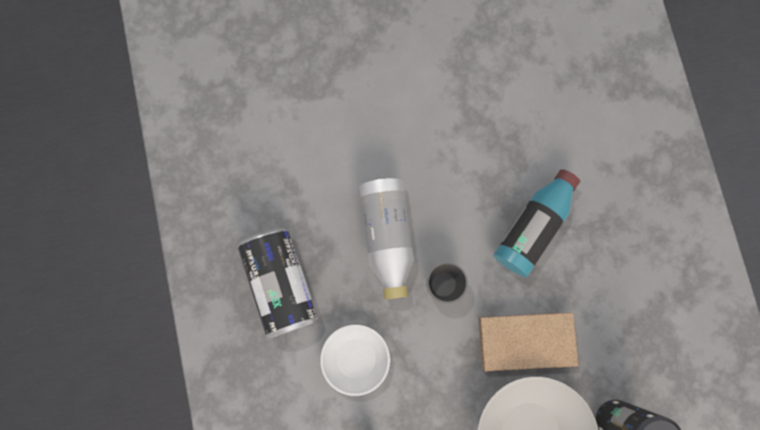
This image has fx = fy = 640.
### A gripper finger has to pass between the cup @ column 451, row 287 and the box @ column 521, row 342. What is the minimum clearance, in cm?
3.7 centimeters

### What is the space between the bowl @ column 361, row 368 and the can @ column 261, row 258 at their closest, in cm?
2.5 centimeters

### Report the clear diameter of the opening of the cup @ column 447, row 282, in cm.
4.6 centimeters

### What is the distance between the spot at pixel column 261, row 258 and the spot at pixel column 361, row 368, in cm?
18.9 centimeters

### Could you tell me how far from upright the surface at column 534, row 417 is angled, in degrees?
90°

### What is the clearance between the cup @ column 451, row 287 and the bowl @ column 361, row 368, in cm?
8.0 centimeters

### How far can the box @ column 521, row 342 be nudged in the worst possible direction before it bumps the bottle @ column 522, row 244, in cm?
4.6 centimeters

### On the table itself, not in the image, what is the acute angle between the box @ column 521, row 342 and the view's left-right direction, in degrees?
3°

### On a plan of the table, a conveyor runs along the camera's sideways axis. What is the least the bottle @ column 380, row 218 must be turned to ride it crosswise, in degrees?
5°

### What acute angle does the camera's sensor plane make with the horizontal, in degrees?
9°

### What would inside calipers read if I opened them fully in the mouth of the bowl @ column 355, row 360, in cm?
8.0 centimeters

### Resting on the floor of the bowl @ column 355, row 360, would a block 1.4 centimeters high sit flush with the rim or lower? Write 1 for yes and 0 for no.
1

